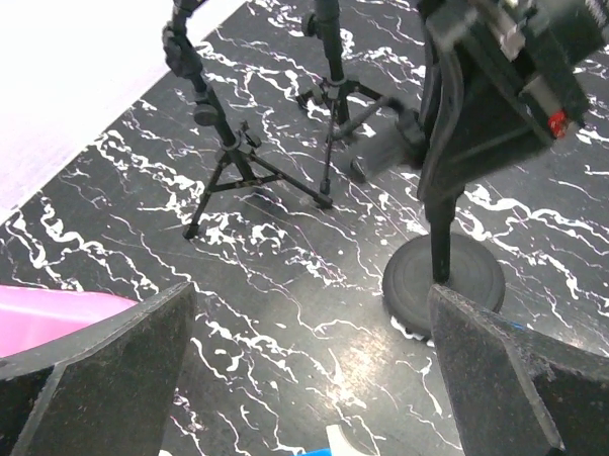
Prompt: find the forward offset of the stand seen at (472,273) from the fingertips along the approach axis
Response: Approx. 14.2 centimeters.

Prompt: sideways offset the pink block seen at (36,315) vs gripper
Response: Left: 19.6 centimeters.

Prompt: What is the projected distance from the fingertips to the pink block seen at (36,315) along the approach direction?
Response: Approx. 5.7 centimeters.

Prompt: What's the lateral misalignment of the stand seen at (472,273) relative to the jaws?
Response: Right: 15.2 centimeters.

